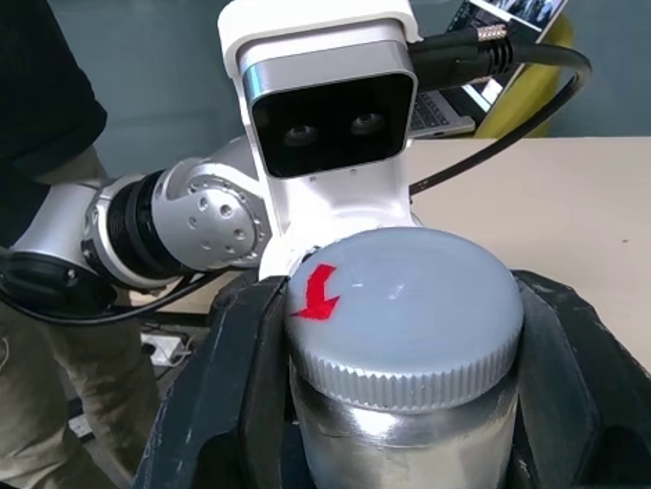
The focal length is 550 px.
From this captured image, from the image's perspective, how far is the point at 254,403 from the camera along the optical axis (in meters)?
0.09

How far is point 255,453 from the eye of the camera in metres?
0.09

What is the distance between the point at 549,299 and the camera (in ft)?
0.35

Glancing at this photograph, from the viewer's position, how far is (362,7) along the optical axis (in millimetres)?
142

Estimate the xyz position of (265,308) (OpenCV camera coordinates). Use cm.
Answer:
(-1.2, 1.3, 10.9)

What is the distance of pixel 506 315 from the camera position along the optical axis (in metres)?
0.11

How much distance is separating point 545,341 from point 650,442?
0.03 metres

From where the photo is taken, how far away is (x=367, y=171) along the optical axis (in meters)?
0.17

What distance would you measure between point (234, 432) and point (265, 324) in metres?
0.03

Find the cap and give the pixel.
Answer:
[402, 308]

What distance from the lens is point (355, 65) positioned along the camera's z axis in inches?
5.38

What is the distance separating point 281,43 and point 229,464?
0.10 meters

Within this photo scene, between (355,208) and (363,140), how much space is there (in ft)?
0.10

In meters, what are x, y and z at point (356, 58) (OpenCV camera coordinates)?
(0.008, -0.046, 0.138)

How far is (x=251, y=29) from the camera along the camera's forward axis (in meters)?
0.14
